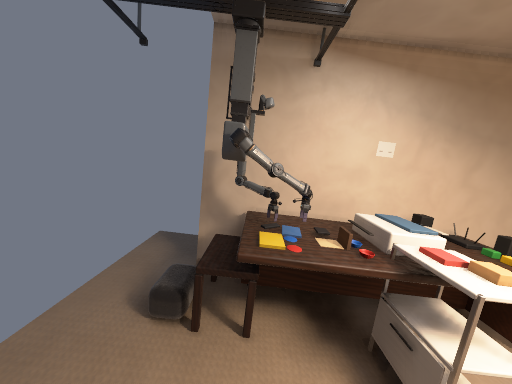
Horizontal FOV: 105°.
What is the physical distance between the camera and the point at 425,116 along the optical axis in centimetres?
211.0

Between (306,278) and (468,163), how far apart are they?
2.206 metres

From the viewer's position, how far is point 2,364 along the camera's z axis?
3.788ft

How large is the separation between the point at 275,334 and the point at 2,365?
1699 millimetres

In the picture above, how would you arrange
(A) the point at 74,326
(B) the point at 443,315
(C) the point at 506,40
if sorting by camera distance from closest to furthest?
1. (B) the point at 443,315
2. (A) the point at 74,326
3. (C) the point at 506,40

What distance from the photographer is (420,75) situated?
2047mm

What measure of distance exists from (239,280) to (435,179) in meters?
2.487

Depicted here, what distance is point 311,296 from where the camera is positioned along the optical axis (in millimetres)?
2087

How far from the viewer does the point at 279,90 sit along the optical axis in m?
2.090

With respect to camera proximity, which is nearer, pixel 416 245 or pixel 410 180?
pixel 416 245

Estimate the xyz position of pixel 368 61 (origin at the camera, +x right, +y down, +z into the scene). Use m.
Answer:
(1.165, -1.351, 2.033)

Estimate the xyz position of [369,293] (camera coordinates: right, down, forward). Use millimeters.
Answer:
(1201, 1074, 2077)

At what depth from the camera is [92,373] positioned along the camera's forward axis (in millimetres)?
1163

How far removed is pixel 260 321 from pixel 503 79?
134.96 inches

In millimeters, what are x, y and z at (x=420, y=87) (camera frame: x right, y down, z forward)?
(1730, -1099, 2065)

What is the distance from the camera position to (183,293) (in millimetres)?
1562

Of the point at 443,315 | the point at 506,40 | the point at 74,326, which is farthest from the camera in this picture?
the point at 506,40

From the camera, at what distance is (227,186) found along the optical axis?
2262mm

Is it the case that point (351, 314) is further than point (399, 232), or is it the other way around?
point (351, 314)

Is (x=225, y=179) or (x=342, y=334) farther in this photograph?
(x=225, y=179)

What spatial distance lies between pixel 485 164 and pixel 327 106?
6.182 feet

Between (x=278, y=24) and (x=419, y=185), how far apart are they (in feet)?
7.495

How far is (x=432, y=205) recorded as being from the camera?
2262 mm
